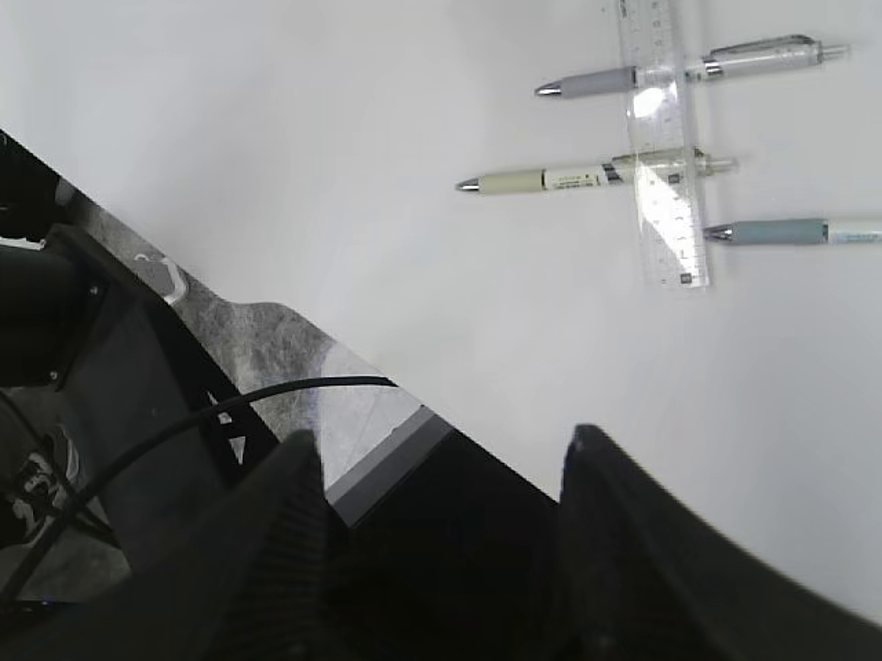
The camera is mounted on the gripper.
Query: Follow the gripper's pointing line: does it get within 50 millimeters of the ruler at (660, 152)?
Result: no
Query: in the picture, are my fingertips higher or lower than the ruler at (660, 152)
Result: lower
